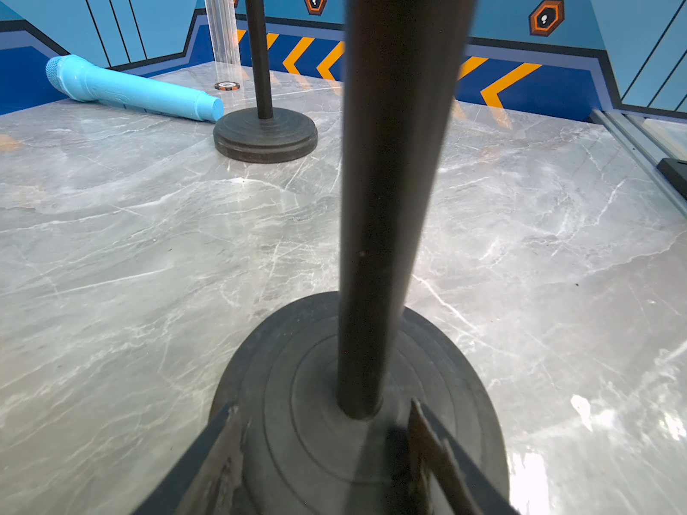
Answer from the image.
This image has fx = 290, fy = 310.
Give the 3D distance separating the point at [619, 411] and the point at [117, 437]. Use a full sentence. The vector from the point at [619, 411] to the point at [117, 437] has a length of 8.5 inches.
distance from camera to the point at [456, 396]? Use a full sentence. In camera coordinates, the point at [456, 396] has a depth of 4.3 inches.
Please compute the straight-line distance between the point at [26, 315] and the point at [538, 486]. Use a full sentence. The distance from the point at [26, 315] to the point at [538, 486] is 9.7 inches.
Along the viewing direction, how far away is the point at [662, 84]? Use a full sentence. From the lens, the point at [662, 84] is about 18.2 inches away.
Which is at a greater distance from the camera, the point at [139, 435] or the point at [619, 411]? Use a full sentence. Depth comparison of the point at [139, 435] and the point at [619, 411]: the farther is the point at [619, 411].
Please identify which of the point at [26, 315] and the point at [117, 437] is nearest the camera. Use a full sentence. Of the point at [26, 315] and the point at [117, 437], the one in front from the camera's view is the point at [117, 437].
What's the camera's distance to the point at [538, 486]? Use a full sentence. Seen from the camera, the point at [538, 486] lies at a depth of 4.5 inches.
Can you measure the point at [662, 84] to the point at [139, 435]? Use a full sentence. The distance of the point at [662, 84] from the point at [139, 435] is about 28.8 inches.
